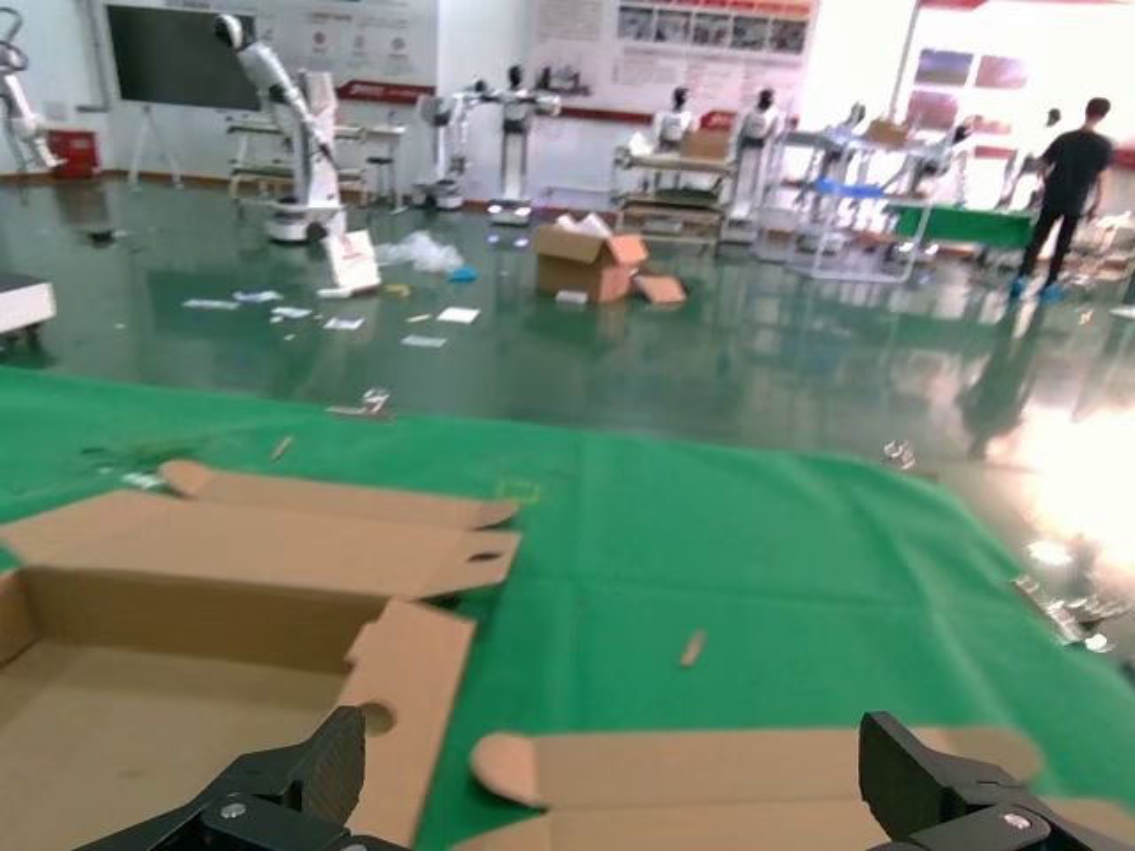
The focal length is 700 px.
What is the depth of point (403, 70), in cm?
563.7
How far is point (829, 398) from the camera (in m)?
3.103
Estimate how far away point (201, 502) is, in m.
0.559
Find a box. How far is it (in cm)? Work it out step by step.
Location: (589, 265)
Edges: (538, 260), (633, 270)
Span in the image = √((633 - 538)² + (270 - 260)²) = 96 px
True span ≈ 57.3 cm
Distance = focal length · true span / span in the image = 700 · 57.3 / 96 = 417.8 cm
